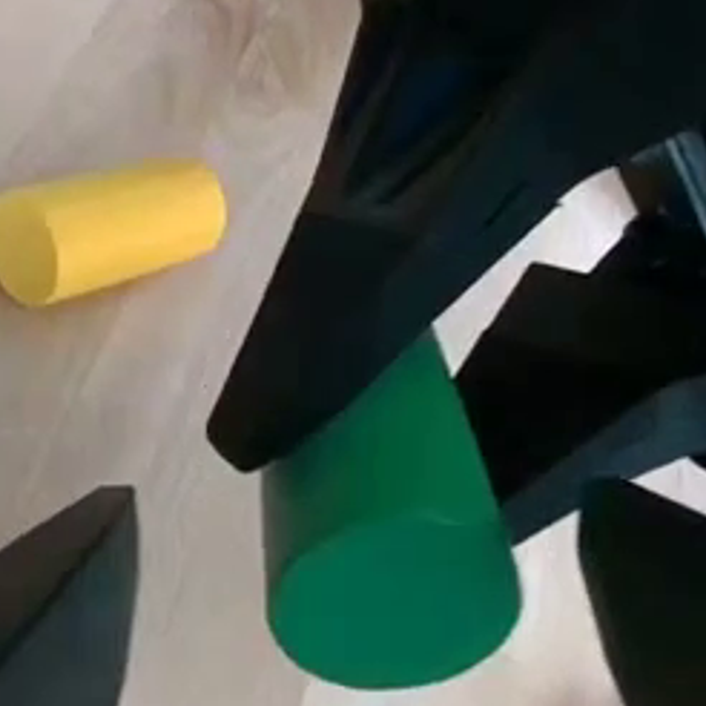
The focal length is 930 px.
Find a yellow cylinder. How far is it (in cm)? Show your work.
Position in the image: (101, 225)
Opposite edges: (91, 174), (119, 285)
Apparent size = sqrt((119 - 91)^2 + (285 - 174)^2) = 114 px
Physical size ≈ 2.9 cm
Distance from the camera = focal length * physical size / apparent size = 930 * 2.9 / 114 = 23.7 cm
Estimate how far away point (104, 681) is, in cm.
9.1
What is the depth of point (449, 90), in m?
0.131
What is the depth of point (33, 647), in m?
0.071
